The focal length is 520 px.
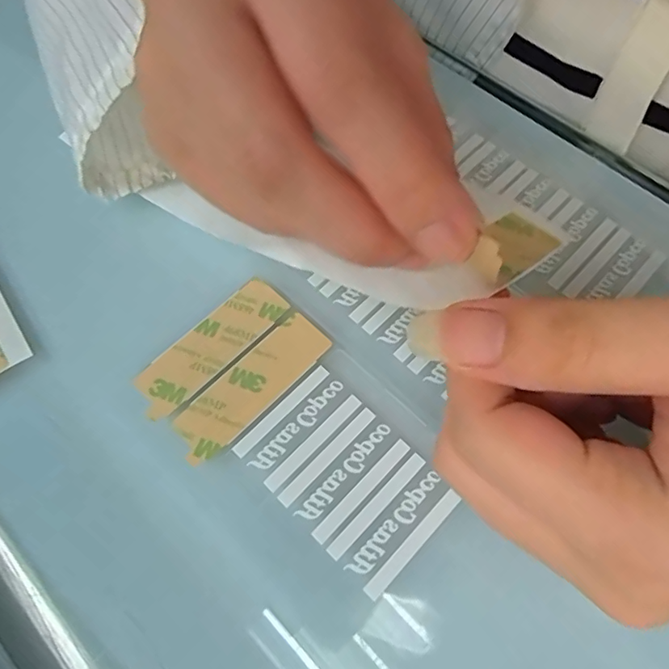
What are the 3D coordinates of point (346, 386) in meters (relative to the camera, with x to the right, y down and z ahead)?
(0.004, 0.018, 0.182)

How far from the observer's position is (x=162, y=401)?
0.18 m

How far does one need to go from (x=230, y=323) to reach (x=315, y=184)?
0.312ft

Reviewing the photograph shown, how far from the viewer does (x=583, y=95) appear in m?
0.22

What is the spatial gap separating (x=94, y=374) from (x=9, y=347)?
30mm

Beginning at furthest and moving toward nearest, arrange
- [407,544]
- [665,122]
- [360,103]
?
[665,122]
[407,544]
[360,103]

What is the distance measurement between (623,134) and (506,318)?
0.16 m

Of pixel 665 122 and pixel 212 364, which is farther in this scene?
pixel 665 122

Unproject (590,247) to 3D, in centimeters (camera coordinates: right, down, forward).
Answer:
(10.1, -3.4, 20.6)

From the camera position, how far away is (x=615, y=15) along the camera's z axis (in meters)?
0.20

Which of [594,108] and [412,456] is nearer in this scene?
[412,456]

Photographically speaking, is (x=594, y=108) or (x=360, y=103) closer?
(x=360, y=103)

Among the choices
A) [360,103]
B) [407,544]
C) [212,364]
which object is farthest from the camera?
[212,364]

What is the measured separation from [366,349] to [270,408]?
0.04 meters

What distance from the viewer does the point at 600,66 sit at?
8.22 inches

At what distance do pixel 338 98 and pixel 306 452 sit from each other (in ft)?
0.37

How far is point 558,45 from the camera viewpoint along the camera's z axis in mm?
212

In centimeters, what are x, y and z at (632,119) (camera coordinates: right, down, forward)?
(12.1, -8.7, 21.2)

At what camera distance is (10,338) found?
19.2 centimetres

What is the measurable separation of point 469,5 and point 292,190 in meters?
0.17

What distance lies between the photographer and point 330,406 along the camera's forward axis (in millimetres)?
179

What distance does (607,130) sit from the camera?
224 mm

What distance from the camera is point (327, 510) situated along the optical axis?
0.17m
